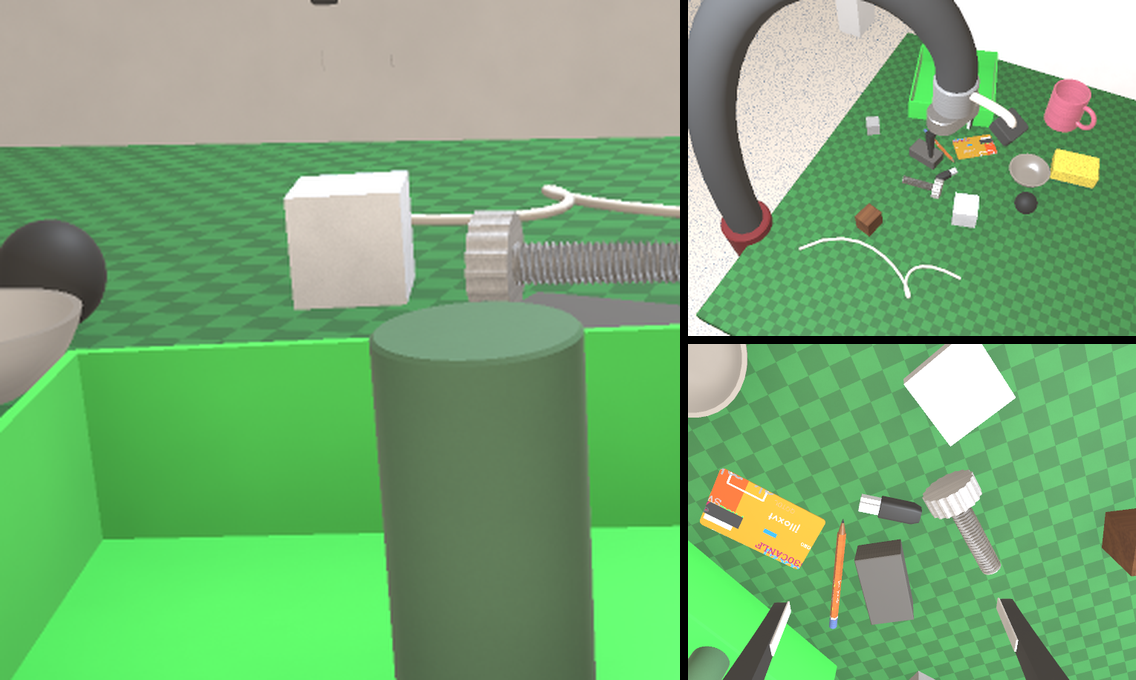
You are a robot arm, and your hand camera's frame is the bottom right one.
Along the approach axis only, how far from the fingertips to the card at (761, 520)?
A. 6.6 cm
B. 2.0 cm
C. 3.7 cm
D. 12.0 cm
D. 12.0 cm
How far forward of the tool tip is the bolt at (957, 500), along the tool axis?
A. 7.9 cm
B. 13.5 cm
A. 7.9 cm
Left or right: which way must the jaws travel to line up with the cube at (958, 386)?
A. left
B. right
B. right
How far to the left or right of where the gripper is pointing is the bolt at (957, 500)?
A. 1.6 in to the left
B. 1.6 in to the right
B. 1.6 in to the right
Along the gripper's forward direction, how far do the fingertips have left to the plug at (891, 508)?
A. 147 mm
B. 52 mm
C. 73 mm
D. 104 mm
D. 104 mm
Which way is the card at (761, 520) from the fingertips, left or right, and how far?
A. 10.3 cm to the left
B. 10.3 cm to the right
A. 10.3 cm to the left
